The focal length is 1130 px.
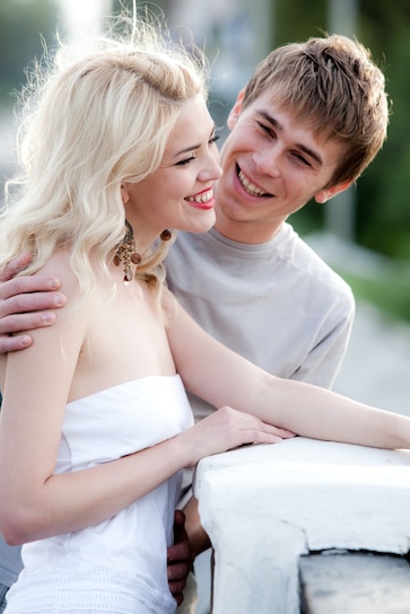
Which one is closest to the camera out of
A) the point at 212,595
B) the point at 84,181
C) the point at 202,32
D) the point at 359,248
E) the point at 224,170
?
the point at 212,595

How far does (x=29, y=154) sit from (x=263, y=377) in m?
0.84

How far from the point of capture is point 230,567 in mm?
1996

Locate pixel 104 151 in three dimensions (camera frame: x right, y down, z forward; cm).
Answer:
(-24, -36, 264)

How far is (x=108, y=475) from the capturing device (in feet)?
8.08

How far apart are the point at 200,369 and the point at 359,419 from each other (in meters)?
0.47

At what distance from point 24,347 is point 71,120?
0.57 m

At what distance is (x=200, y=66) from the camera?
3.23 meters

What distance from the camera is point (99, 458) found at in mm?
2533

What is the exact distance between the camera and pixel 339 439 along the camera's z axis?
8.72ft

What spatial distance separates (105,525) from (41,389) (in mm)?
344

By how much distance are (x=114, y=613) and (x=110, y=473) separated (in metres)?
0.30

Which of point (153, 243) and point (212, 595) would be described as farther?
point (153, 243)

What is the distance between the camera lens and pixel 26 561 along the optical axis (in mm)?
2549

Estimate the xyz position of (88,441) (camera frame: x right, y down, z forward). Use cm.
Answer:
(-26, 30, 254)

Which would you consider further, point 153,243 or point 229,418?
point 153,243

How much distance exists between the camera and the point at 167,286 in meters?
3.37

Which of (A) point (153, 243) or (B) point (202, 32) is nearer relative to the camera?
(A) point (153, 243)

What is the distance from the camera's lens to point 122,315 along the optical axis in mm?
2693

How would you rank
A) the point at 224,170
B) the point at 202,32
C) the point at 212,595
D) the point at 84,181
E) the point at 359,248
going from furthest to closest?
the point at 202,32
the point at 359,248
the point at 224,170
the point at 84,181
the point at 212,595

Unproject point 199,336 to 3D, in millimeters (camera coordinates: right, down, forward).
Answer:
(-15, 79, 2959)

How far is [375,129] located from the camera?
11.9ft

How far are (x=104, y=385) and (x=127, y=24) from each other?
1214mm
